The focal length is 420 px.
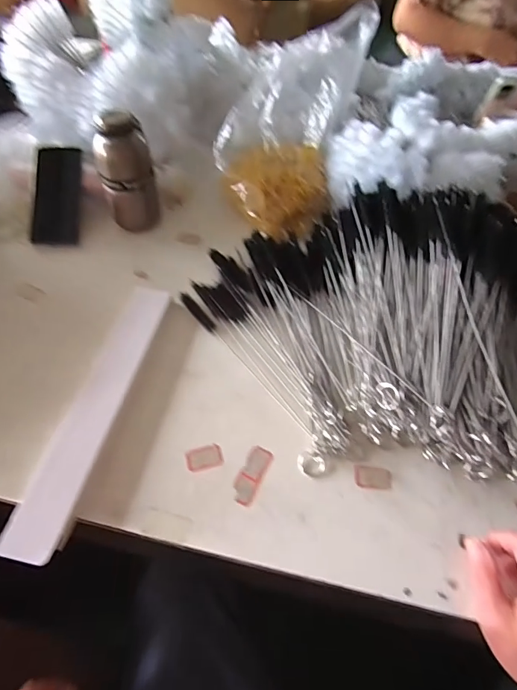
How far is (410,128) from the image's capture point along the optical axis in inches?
21.97

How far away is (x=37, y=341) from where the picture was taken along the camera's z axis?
55.0 centimetres

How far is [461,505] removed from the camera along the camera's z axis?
412 mm

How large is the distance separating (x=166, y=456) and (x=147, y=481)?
0.102 feet

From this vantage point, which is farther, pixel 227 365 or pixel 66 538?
pixel 227 365

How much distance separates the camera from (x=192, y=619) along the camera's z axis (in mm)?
486

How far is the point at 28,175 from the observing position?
63.5 centimetres

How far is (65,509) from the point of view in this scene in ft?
1.275

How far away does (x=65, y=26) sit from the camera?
0.696 m

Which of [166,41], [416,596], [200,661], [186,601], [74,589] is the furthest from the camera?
[166,41]

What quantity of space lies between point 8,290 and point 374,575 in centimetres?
55.7

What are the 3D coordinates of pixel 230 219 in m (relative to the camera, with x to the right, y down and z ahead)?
(-0.044, -0.196, 0.654)

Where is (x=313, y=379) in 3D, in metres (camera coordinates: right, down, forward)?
(0.063, 0.040, 0.478)

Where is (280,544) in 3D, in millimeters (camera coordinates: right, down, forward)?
(21, 187, 390)

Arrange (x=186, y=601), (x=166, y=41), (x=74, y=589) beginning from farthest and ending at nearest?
1. (x=166, y=41)
2. (x=74, y=589)
3. (x=186, y=601)

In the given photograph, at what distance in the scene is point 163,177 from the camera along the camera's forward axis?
68.8cm

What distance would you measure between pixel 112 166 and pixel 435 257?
1.448 ft

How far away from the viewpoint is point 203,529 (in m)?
0.401

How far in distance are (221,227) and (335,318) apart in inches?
10.20

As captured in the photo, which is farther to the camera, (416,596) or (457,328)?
(457,328)

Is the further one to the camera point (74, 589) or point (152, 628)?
point (74, 589)

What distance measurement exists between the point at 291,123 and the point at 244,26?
5.170 ft

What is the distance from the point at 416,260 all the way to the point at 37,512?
0.487m
